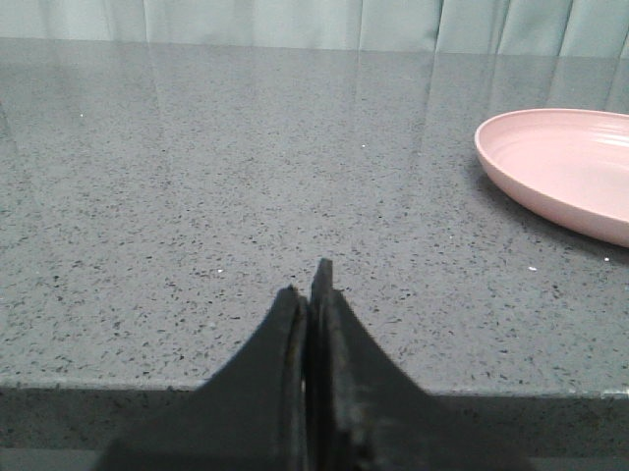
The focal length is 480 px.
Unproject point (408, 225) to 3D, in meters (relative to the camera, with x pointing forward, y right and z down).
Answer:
(0.281, 0.054, 0.007)

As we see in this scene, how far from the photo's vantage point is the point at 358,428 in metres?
0.062

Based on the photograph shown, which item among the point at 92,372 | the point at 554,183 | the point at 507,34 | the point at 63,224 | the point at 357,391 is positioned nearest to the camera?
the point at 357,391

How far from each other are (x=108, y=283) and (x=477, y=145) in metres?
0.233

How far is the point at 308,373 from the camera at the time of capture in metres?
0.108

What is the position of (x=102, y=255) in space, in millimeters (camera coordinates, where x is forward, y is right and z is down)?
(247, -108, 21)

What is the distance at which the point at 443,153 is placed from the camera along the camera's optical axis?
37.7cm

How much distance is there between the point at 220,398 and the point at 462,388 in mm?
136

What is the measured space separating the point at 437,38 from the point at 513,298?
23.49 inches

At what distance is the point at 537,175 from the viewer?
1.091 feet

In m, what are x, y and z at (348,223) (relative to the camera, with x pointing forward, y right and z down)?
(0.282, 0.019, 0.006)

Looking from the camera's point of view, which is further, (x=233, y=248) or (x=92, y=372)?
(x=233, y=248)

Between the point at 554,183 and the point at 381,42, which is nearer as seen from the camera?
the point at 554,183

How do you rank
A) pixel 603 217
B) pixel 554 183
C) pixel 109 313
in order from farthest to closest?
pixel 554 183 → pixel 603 217 → pixel 109 313

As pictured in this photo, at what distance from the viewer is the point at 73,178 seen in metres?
0.323

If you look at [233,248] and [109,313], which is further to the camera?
[233,248]

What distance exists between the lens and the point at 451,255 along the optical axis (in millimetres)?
255

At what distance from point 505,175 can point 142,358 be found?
21.4cm

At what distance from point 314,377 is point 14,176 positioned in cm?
30.3

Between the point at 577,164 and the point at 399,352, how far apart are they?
24.2 cm

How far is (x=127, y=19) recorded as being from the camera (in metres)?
0.720

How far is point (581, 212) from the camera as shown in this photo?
25.3cm

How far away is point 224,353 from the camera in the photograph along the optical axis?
19.0 cm
